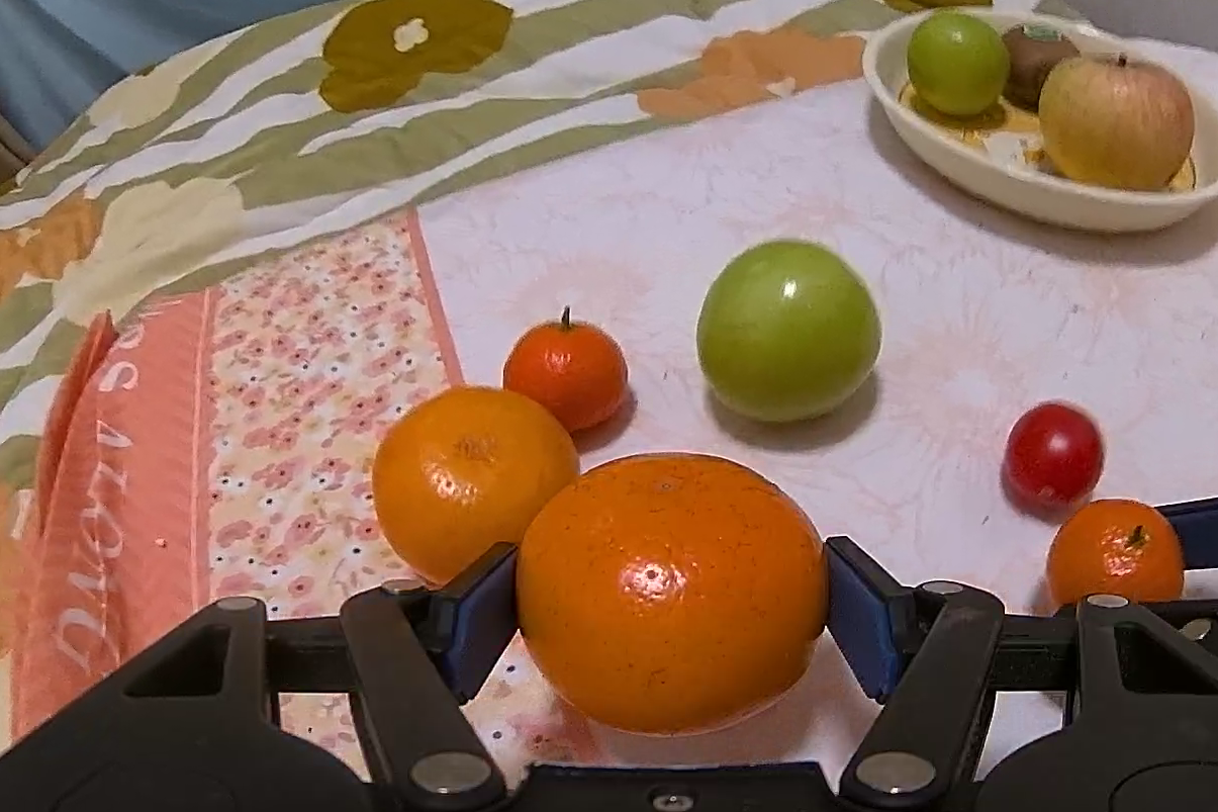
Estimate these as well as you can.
Question: Of the two upright gridlines in a rule-of-thirds overlay, which one, right or left, is more distant from the kiwi?
Answer: left

Question: If paper is unrolled rightward across the image from beyond both, which of the small red tomato seen at x=1052, y=447 or the green apple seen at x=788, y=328 vanishes under it first?
Answer: the green apple

Question: If you average the pixel positions of the kiwi and the green apple, is the result to the left or right of the kiwi?
Answer: left

Question: If this picture were rotated 90 degrees counterclockwise, which of the kiwi or the small red tomato seen at x=1052, y=447 would be further left?
Answer: the kiwi

